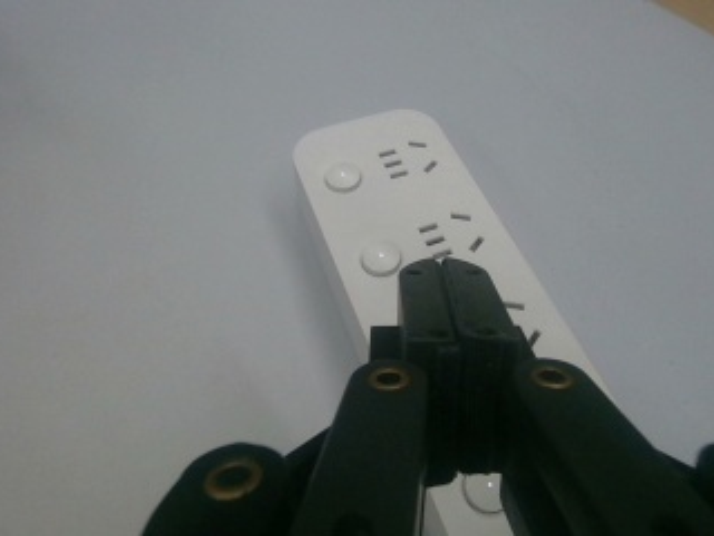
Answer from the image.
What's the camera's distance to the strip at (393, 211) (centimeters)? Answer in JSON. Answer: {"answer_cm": 19.0}
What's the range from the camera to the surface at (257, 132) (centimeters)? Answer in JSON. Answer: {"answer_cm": 25.8}
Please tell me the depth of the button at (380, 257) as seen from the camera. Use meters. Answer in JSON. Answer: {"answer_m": 0.177}
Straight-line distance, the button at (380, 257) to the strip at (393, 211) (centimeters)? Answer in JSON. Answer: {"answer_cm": 2.4}
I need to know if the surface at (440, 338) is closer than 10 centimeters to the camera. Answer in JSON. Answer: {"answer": true}
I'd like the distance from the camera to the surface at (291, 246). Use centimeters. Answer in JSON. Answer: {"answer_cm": 22.1}
